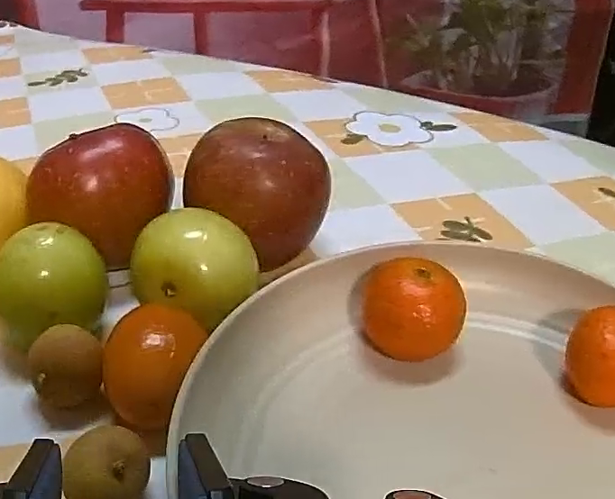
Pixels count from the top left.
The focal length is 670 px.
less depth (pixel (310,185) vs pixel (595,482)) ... pixel (595,482)
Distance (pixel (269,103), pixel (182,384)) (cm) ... 30.1
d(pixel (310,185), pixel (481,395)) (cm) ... 10.4
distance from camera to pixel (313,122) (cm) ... 43.3
